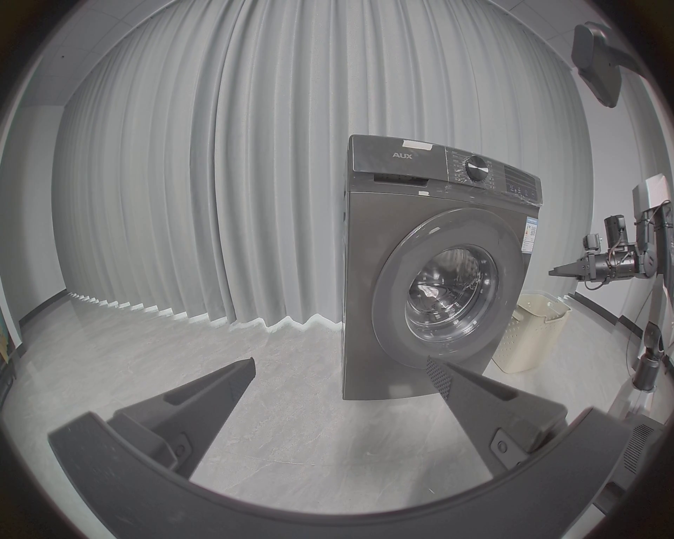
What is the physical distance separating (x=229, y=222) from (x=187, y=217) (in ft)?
0.927

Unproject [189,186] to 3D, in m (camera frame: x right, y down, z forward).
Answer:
(-0.781, -0.441, 0.753)

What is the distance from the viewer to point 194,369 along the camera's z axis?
0.680 m

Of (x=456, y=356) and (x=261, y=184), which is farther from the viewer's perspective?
(x=261, y=184)

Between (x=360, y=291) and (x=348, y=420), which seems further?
(x=348, y=420)

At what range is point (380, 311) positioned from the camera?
437 millimetres

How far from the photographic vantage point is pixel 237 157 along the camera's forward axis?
2.531ft

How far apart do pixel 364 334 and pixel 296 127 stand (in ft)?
3.046

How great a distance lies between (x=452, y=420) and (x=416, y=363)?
1.043ft

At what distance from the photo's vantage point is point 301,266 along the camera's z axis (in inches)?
37.98

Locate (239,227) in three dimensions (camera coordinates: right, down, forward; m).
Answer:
(-0.524, -0.227, 0.901)

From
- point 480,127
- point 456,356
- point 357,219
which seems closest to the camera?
point 357,219

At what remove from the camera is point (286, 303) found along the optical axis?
3.497 ft

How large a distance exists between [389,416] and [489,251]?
2.123 feet

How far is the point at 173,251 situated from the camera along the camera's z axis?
880 mm

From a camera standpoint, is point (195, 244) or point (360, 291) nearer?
point (360, 291)

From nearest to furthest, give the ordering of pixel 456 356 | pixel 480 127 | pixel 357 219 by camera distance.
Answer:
1. pixel 357 219
2. pixel 456 356
3. pixel 480 127

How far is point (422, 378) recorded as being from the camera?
56.0cm

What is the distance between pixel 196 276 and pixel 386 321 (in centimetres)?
114.6

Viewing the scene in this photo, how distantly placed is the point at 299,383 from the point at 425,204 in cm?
79.8

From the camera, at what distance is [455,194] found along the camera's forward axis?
352 mm

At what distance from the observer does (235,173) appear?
799 millimetres

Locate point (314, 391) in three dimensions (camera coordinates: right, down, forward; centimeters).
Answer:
(-8.8, 50.4, 65.7)
